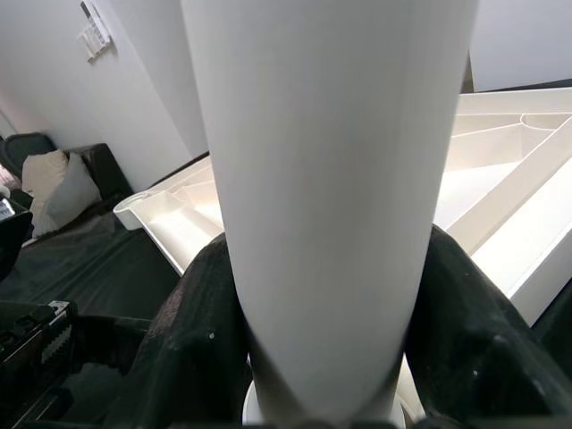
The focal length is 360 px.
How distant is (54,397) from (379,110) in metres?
0.197

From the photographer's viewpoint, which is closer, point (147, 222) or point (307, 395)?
point (307, 395)

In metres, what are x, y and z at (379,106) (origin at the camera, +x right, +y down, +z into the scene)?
(0.014, -0.015, 0.052)

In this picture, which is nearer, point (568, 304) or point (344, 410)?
point (344, 410)

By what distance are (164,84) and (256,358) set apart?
3.320 ft

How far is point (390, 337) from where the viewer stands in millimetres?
63

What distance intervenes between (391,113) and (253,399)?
66 millimetres

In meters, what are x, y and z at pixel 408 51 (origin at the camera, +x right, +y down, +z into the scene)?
(0.017, -0.022, 0.050)

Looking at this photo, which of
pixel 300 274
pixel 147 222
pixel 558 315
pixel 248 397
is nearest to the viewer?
pixel 300 274

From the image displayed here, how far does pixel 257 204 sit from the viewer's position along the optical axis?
0.054 m

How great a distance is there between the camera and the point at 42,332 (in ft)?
0.525

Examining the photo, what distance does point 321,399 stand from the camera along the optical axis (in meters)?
0.066

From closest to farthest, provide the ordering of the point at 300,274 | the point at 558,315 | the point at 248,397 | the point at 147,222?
the point at 300,274 < the point at 248,397 < the point at 558,315 < the point at 147,222

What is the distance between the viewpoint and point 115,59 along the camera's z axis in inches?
39.57

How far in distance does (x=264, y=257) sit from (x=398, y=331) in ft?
0.092

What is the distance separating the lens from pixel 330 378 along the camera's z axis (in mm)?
64

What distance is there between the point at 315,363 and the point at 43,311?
0.159m

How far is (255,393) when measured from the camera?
0.080 meters

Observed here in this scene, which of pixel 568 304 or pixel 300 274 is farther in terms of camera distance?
pixel 568 304

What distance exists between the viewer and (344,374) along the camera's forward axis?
0.063 metres

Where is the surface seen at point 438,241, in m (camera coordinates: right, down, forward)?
(0.029, 0.006, 0.069)

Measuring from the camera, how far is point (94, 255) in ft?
1.619

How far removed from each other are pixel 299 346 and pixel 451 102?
4.7 centimetres
